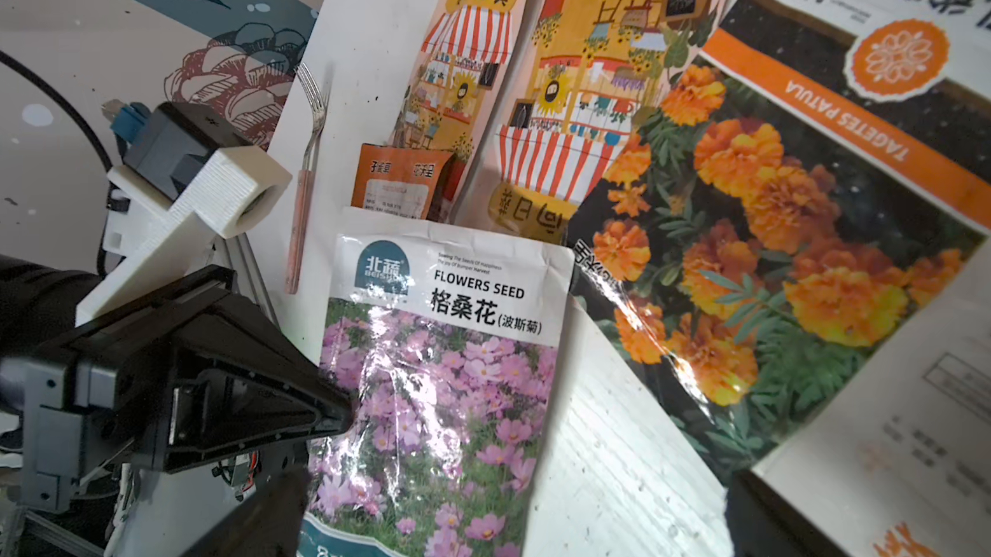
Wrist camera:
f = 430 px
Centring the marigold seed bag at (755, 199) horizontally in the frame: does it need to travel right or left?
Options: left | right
left

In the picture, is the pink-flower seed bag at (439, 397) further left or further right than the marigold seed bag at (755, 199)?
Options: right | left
left

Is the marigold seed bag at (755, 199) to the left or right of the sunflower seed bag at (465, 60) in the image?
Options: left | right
right

